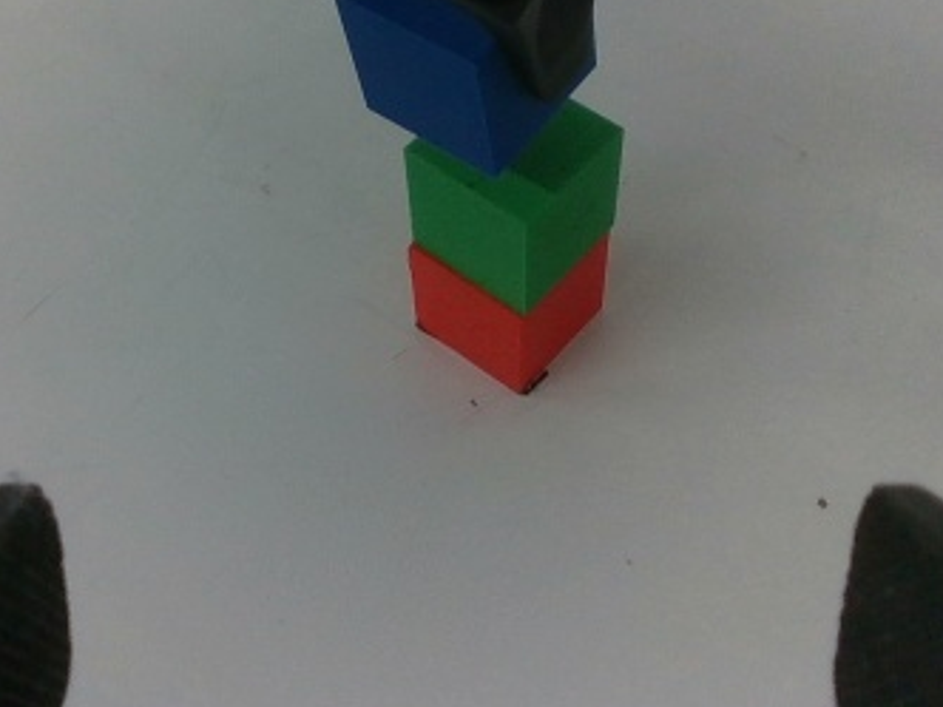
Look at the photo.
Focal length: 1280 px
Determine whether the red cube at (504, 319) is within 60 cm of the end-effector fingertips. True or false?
True.
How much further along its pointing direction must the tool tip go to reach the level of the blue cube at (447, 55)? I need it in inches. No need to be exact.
9 in.
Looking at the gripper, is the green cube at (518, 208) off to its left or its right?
Right.
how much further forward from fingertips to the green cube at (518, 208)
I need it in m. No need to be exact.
0.26 m.
